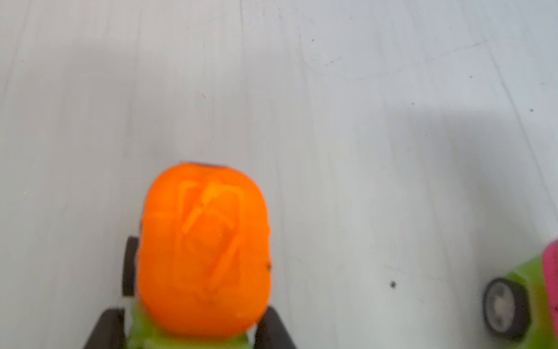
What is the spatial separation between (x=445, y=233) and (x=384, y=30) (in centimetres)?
6.8

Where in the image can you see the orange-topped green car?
(201, 262)

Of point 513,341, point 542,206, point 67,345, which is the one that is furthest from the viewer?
point 542,206

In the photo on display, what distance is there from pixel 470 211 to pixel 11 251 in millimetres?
130

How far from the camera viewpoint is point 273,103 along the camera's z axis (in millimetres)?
143

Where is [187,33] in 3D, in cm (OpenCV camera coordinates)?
(-3.3, -4.7, 14.6)

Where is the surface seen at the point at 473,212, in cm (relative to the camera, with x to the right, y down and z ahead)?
(5.3, 0.8, 14.3)

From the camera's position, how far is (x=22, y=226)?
0.11 metres

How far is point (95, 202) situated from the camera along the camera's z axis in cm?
11.9

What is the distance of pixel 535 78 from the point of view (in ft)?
0.55

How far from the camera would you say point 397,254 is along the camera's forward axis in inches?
5.25

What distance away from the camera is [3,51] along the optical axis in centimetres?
12.9

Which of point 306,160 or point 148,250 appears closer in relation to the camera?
point 148,250

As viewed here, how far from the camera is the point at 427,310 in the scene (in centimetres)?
13.0

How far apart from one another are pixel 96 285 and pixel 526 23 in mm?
173

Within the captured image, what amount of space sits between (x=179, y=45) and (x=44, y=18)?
50 millimetres

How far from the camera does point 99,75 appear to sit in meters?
0.13

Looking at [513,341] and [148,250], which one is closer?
[148,250]
